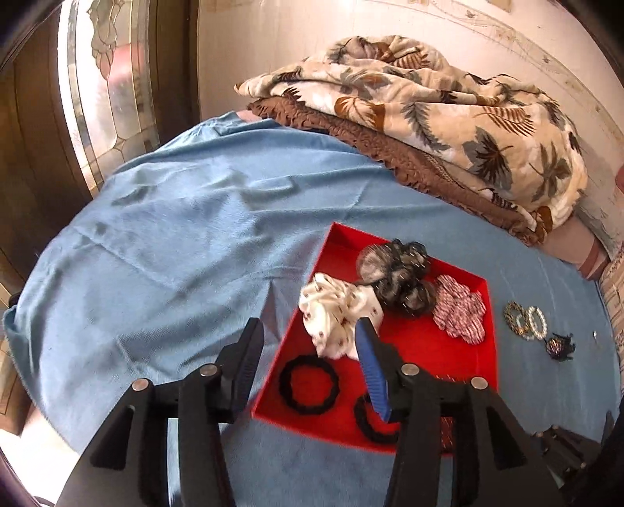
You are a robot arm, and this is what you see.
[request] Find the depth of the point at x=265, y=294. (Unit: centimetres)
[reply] 25.2
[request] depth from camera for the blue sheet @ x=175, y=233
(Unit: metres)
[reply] 0.297
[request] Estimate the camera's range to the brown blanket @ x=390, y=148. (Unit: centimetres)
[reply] 46.4
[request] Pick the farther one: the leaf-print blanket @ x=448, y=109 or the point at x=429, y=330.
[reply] leaf-print blanket @ x=448, y=109
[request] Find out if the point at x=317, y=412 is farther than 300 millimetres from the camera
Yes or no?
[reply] No.
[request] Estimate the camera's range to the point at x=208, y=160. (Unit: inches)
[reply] 17.0
